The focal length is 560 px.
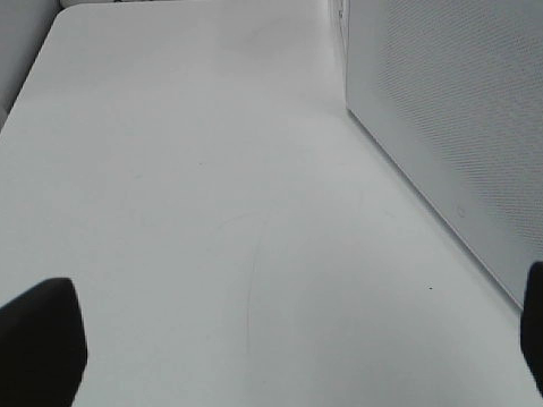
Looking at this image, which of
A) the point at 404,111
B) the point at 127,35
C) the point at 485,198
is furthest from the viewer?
the point at 127,35

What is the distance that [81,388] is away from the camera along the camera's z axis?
0.396 metres

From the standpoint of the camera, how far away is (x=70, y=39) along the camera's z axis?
0.671 meters

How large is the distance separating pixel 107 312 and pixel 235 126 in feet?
0.713

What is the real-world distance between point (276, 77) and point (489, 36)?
0.305 m

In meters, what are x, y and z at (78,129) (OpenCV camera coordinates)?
(-0.190, -0.073, 0.567)

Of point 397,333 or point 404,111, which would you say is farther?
point 404,111

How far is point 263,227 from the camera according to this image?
0.472 m

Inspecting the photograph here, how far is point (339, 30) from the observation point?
0.646 metres

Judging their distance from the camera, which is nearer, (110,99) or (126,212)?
(126,212)

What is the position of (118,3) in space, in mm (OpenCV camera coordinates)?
(-191, -250, 713)

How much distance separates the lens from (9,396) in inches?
3.76

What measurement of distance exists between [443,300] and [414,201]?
9.7 cm

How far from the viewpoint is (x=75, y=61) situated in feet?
2.106

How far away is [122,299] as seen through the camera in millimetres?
438

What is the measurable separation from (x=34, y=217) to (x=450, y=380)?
0.363m

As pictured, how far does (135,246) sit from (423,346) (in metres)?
0.241

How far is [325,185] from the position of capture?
1.624ft

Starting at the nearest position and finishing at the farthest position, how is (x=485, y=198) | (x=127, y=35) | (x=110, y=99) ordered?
(x=485, y=198)
(x=110, y=99)
(x=127, y=35)

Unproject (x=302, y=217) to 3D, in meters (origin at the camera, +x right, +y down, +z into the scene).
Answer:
(0.026, 0.012, 0.475)

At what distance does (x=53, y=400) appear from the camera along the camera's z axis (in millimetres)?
110

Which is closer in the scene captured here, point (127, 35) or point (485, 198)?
point (485, 198)

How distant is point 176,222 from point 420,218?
0.206 metres
